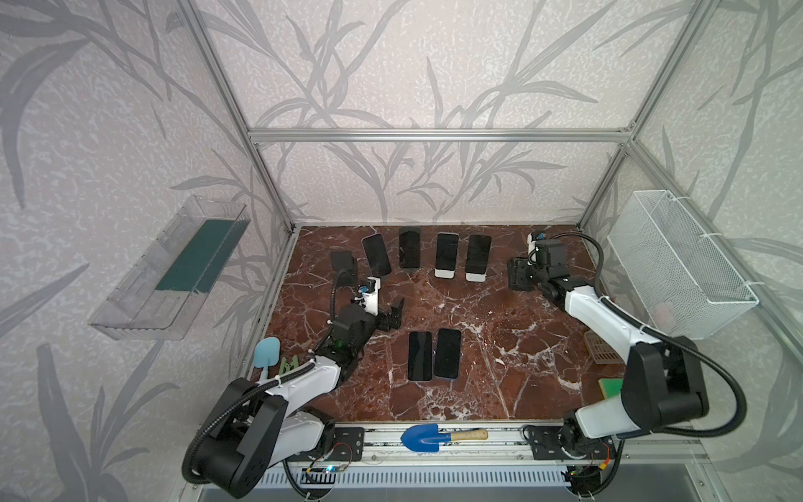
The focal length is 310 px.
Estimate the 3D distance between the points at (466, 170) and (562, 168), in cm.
34.3
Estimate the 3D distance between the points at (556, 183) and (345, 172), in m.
0.78
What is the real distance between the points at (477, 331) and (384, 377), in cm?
31.1
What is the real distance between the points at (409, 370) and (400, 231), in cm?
43.9
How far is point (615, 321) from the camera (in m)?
0.52
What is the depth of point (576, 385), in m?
0.85
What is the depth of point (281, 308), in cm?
100.8
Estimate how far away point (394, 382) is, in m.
0.85
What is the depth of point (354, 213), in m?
1.26
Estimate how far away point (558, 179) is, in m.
1.14
